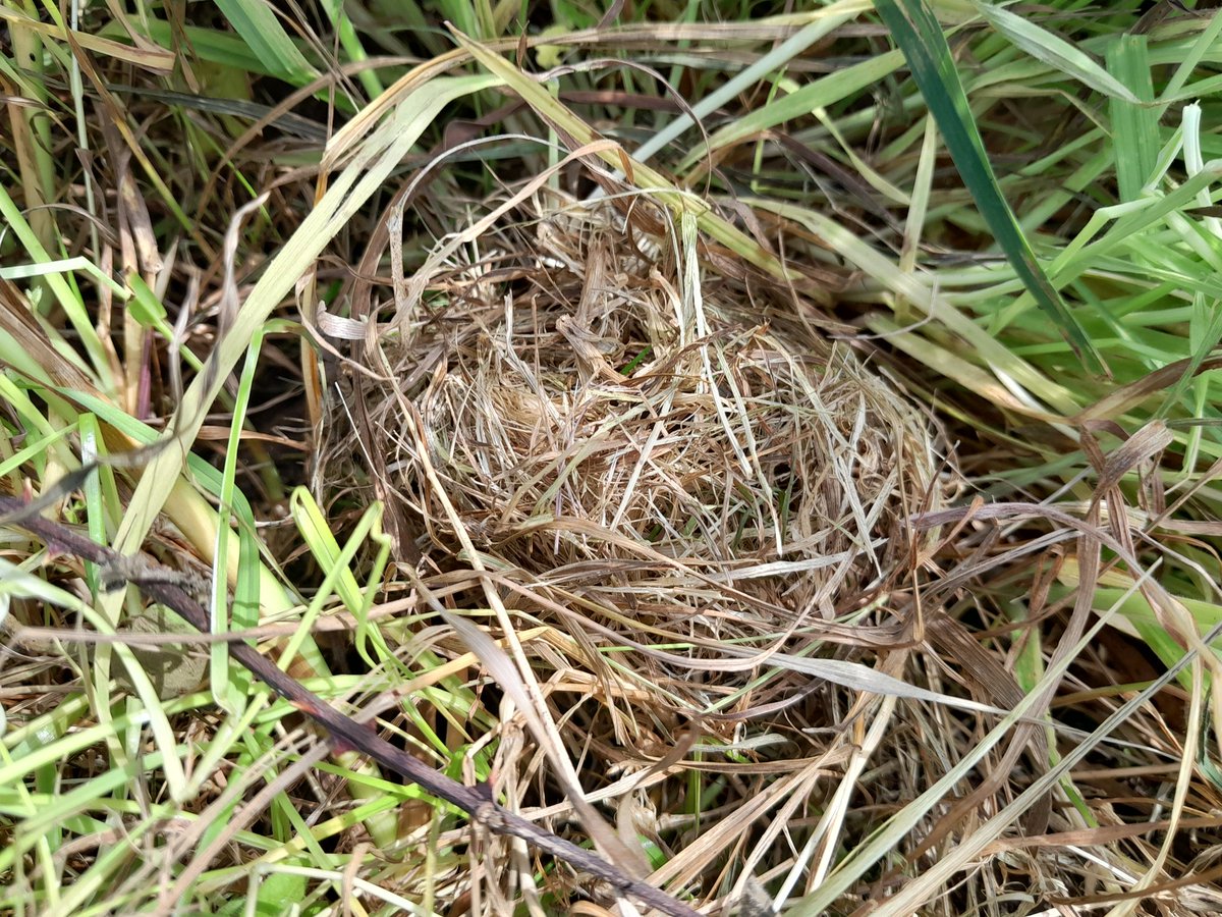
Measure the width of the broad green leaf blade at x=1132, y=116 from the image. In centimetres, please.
1.0 centimetres
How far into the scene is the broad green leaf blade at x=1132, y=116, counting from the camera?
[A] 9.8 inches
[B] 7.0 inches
A
